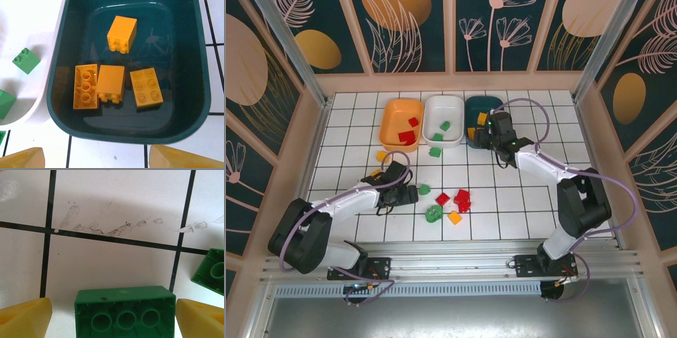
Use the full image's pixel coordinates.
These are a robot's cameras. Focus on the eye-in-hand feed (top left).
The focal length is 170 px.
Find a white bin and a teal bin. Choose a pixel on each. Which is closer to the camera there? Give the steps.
White bin: at (10, 13), depth ≈ 32.3 cm
Teal bin: at (199, 52), depth ≈ 17.2 cm
Comparison: 17.2 < 32.3
Closer to the camera: teal bin
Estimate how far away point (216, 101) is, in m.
0.21
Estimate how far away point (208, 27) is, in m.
0.25
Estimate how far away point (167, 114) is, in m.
0.21
